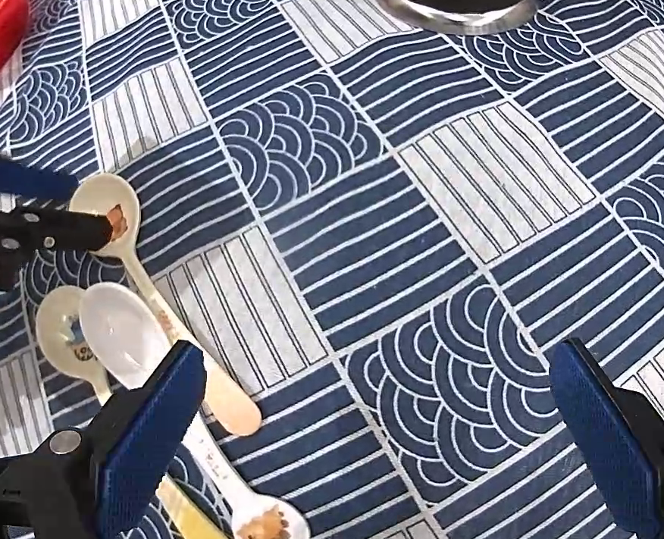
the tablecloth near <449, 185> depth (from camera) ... 0.214 metres.
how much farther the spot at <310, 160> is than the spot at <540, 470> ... 0.070 metres.
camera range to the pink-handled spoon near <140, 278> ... 0.207 metres.
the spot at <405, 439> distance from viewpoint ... 0.177 metres.
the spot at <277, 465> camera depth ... 0.180 metres.
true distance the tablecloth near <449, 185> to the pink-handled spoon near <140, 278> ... 0.153 metres.
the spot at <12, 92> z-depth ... 0.304 metres.
